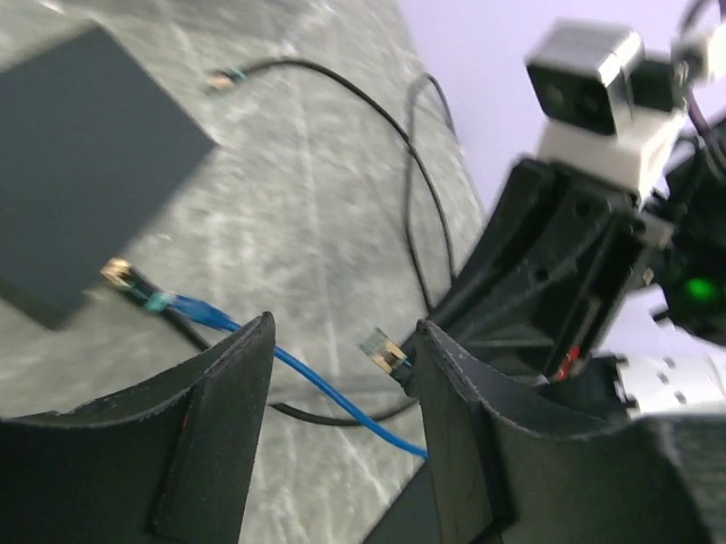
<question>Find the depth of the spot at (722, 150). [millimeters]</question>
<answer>216 mm</answer>
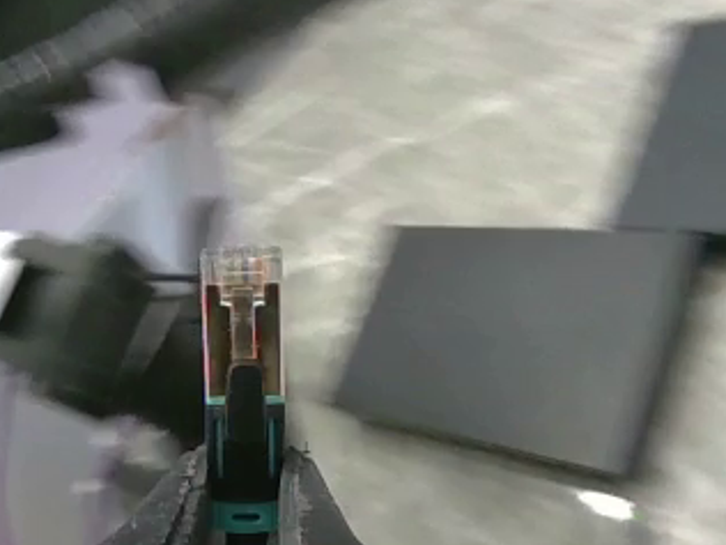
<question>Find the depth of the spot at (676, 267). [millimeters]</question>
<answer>358 mm</answer>
